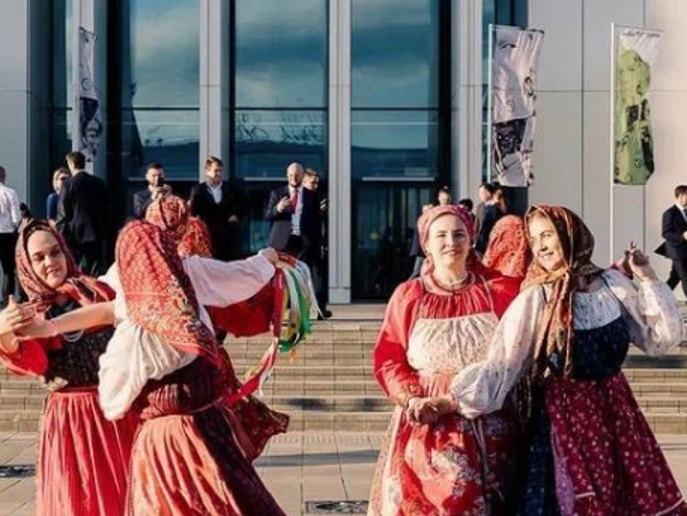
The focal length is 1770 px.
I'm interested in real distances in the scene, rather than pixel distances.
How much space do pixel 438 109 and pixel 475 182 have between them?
8.90ft

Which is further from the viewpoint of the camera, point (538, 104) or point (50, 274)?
point (538, 104)

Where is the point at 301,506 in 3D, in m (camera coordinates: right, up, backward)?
(-0.25, -1.48, -10.63)

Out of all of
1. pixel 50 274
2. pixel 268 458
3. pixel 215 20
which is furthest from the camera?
pixel 215 20

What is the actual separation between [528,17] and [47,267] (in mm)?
20550

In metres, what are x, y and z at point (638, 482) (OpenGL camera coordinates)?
(1.06, -0.80, -6.42)

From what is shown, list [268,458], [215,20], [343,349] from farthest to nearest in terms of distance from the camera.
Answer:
[215,20], [343,349], [268,458]

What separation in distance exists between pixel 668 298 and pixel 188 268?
1.82 metres

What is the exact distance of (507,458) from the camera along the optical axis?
6595 mm

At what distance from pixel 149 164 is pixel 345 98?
12.5 ft

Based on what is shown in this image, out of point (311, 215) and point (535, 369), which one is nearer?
point (535, 369)

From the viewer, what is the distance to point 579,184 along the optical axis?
26127mm

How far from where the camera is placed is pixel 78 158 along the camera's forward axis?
677 inches

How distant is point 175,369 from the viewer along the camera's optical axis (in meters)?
5.89

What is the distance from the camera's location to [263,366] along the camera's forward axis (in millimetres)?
6602

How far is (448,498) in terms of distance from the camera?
21.3 ft

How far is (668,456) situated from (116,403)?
8.78 metres

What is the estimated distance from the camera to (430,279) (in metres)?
6.86

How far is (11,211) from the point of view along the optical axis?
61.0 ft

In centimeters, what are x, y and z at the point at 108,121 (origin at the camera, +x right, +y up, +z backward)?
(-379, 221, -2844)

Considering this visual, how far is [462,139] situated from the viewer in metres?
25.9

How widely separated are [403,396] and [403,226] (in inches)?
833

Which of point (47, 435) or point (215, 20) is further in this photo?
point (215, 20)
